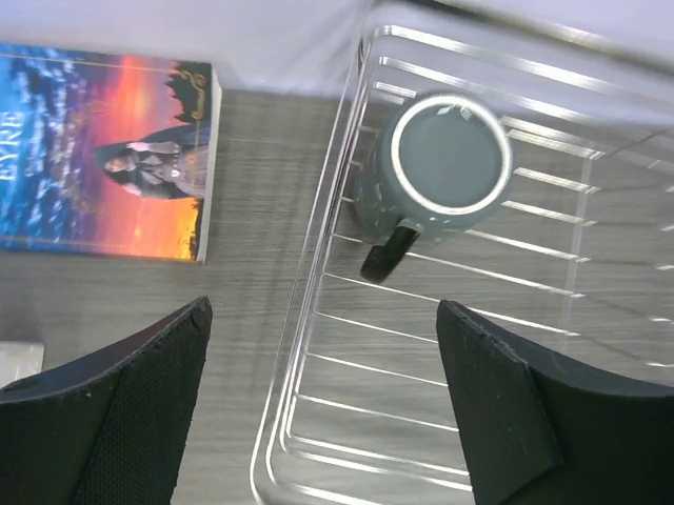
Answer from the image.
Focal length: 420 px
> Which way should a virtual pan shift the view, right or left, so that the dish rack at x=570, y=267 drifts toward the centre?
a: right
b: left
a
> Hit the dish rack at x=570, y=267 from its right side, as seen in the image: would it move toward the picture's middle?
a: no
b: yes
b
